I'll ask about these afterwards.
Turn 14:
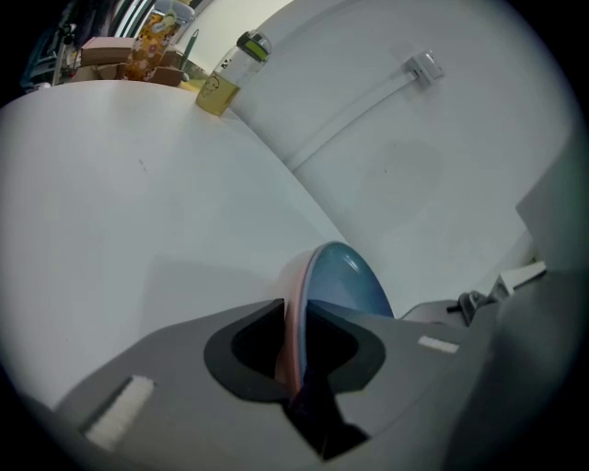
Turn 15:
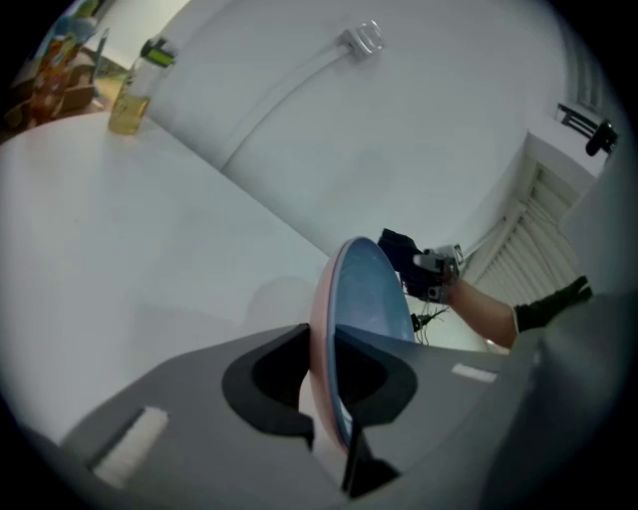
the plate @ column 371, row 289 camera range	17.2 centimeters
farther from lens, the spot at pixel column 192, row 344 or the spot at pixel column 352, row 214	The spot at pixel column 352, row 214
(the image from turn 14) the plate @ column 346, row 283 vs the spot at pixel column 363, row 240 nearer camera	The plate @ column 346, row 283
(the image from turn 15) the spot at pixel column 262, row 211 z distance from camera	38.0 centimeters
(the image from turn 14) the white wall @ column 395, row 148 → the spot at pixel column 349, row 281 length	38.6 centimeters
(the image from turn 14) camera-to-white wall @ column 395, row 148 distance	29.6 centimeters
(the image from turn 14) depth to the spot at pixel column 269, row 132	34.1 centimeters
